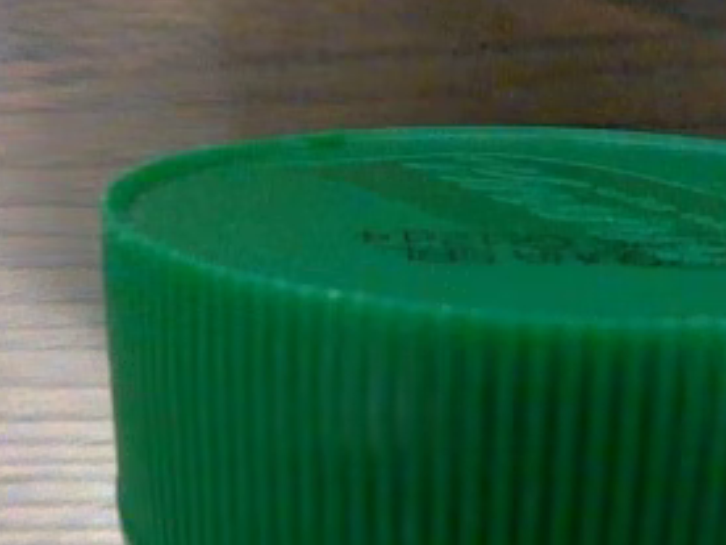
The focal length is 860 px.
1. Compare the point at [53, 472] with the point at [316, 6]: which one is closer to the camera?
the point at [316, 6]
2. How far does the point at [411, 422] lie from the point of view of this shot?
~2.0 inches
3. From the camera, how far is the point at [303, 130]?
~4.3 inches
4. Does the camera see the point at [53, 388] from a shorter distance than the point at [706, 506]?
no
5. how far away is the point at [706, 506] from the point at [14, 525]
~4.4 inches
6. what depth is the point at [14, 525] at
~5.1 inches
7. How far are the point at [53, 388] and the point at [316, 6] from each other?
~2.4 inches
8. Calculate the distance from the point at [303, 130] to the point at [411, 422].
~2.5 inches
